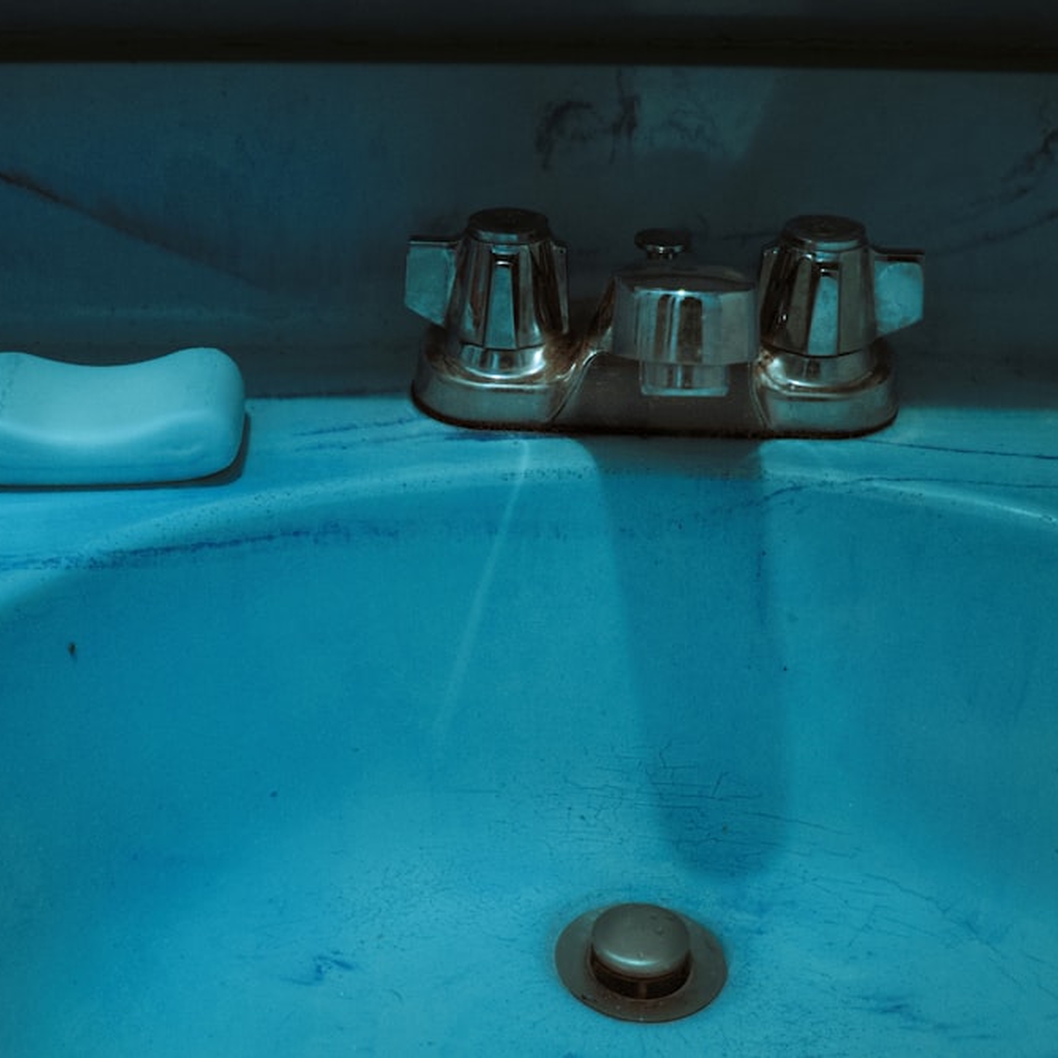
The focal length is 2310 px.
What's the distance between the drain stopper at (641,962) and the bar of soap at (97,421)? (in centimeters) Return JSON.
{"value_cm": 24.1}

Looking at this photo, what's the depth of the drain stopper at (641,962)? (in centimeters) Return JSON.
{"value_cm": 71.9}

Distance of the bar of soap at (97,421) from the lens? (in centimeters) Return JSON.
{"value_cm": 73.4}

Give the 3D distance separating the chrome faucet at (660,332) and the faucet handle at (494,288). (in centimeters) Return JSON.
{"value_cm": 7.0}

